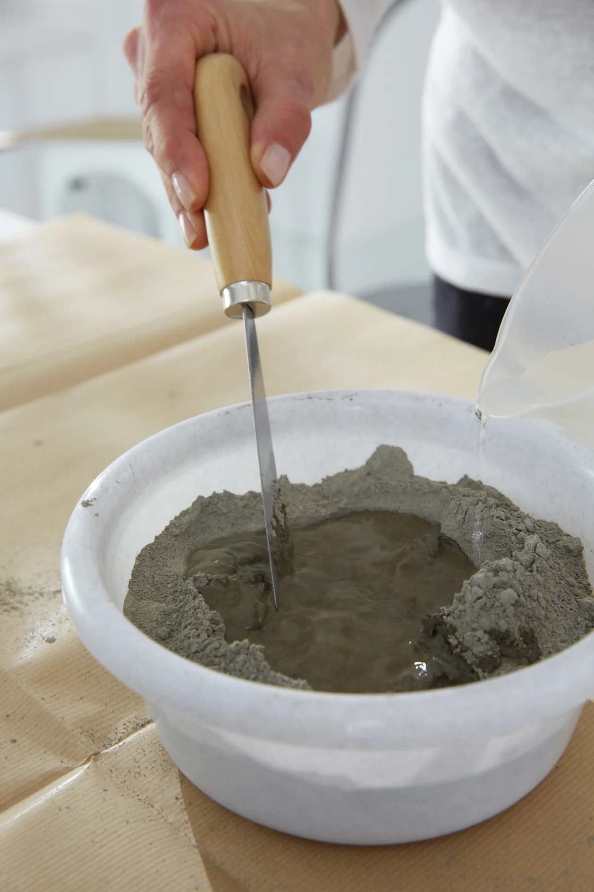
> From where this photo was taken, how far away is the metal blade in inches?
21.1 in.
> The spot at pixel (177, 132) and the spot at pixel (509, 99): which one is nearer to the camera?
The spot at pixel (177, 132).
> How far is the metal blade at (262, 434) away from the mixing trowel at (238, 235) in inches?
3.4 in.
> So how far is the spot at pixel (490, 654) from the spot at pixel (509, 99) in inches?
16.7 in.
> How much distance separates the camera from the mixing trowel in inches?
20.7 in.
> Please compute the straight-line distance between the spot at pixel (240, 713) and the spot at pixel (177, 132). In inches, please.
10.9 in.
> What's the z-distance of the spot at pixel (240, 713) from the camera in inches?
15.7 in.
